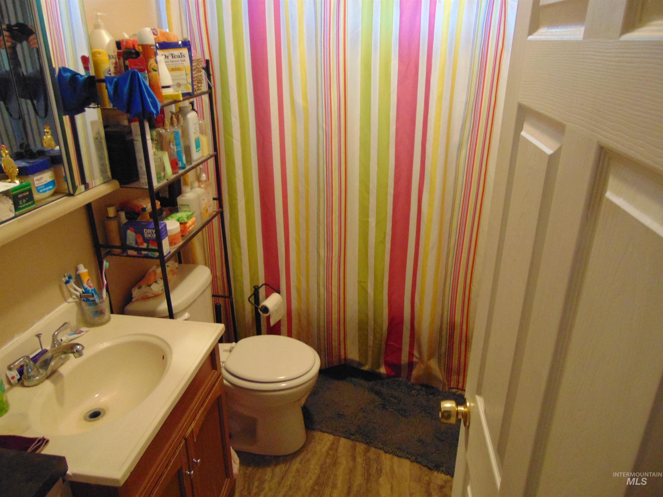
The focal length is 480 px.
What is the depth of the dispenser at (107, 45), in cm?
147.7
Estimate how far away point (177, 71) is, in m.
1.731
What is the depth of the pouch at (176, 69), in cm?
175.8
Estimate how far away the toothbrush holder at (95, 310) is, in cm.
160.8
